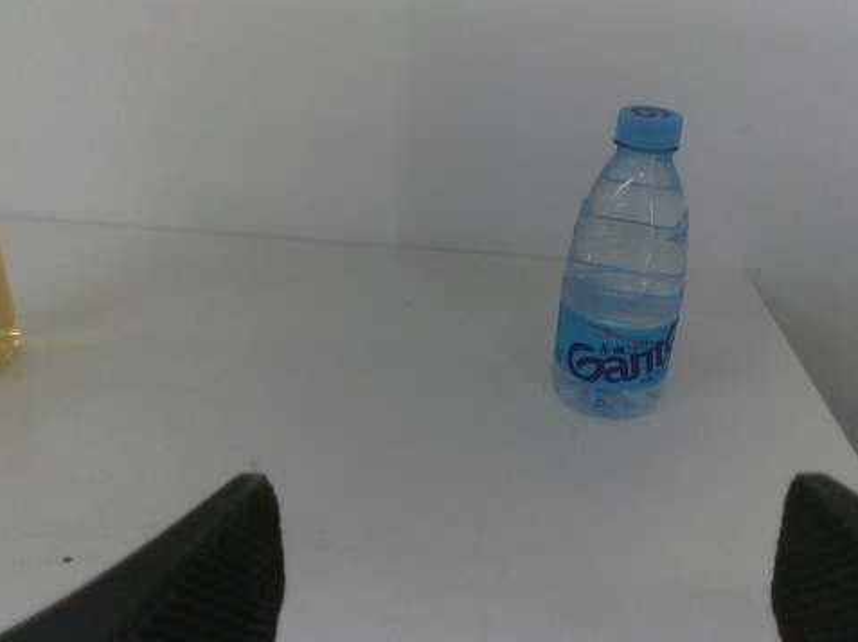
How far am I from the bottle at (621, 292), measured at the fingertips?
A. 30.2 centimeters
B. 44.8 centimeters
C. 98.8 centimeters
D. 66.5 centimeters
A.
